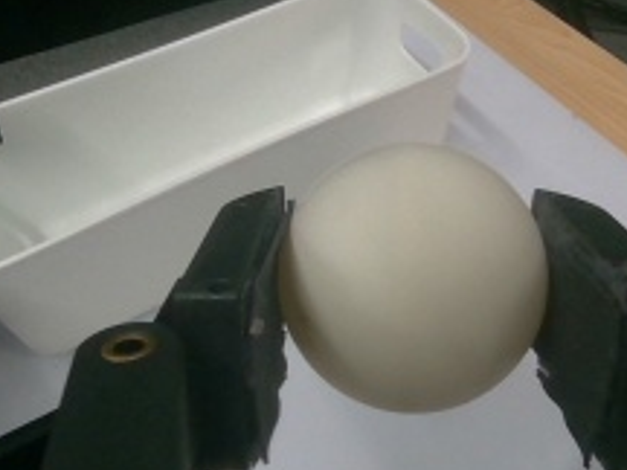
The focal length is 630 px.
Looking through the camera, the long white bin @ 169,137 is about 38.2 cm away.
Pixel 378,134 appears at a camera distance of 33.7 cm.
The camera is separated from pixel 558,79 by 48.2 cm.
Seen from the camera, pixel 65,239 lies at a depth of 26.8 cm.
